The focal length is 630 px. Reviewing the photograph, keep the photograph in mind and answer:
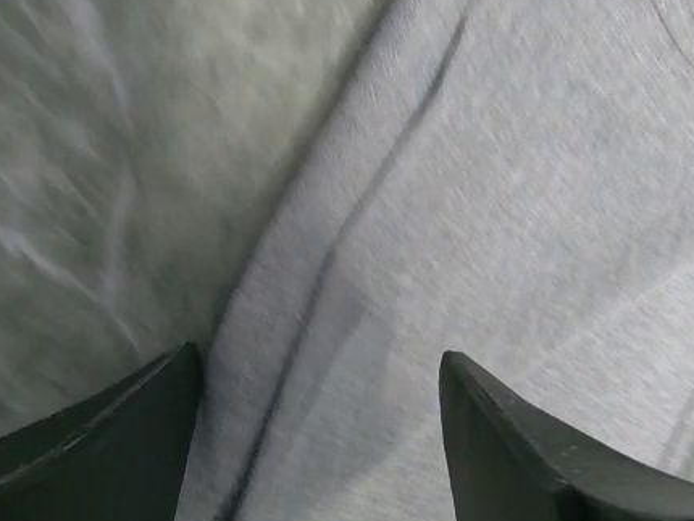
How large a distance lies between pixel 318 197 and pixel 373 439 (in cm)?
7.7

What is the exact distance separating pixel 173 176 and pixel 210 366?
0.05 metres

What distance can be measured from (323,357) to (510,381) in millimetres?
79

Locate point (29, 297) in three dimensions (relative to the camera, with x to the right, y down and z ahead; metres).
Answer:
(-0.066, 0.008, 0.130)

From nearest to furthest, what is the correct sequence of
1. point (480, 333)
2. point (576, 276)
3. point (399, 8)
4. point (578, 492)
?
point (578, 492) < point (399, 8) < point (480, 333) < point (576, 276)

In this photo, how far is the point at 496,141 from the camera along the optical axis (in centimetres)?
19.3

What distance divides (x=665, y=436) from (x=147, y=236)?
269mm

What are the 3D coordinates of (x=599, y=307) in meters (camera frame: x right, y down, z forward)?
(0.096, 0.018, 0.239)

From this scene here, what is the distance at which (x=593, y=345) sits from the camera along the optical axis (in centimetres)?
24.2

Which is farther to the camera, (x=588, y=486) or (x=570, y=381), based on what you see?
(x=570, y=381)

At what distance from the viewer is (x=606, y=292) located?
239 millimetres

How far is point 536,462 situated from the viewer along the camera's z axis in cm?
8.2

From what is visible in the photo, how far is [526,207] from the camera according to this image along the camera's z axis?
206 millimetres

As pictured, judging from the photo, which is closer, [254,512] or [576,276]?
[254,512]

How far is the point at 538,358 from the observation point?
22.5cm

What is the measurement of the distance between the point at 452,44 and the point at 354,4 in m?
0.03

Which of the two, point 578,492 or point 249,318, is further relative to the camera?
point 249,318

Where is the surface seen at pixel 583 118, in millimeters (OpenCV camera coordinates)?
(79, -47, 212)

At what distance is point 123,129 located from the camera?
0.444ft

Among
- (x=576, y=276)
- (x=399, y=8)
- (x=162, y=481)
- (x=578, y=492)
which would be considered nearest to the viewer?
(x=578, y=492)

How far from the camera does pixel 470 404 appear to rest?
117 millimetres

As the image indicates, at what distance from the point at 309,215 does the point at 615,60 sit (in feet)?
0.41

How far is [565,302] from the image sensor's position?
0.23 m
